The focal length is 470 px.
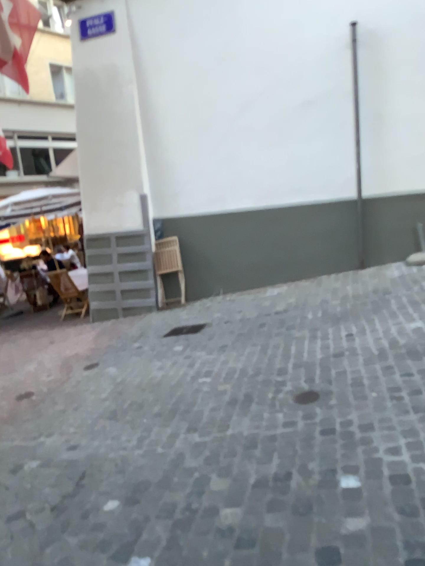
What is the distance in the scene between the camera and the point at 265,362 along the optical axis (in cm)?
389

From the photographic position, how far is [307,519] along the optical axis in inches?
77.6

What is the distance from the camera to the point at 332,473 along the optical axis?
2236 mm

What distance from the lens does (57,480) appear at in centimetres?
281

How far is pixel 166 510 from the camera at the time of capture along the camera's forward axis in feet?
7.40

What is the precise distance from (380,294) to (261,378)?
1917mm

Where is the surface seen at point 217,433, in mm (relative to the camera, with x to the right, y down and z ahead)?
(33, 968, 2889)

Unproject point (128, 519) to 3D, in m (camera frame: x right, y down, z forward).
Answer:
(-0.40, 1.16, 2.24)

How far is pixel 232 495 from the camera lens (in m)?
2.26

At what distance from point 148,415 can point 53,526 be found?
1150mm

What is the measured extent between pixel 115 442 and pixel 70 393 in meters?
1.35

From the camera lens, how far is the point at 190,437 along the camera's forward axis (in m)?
2.91

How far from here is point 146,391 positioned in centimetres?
388

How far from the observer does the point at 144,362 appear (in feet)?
15.4

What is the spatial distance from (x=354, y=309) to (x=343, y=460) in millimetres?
2464

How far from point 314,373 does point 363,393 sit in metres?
0.53

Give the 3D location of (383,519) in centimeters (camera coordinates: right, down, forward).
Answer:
(68, 97, 187)
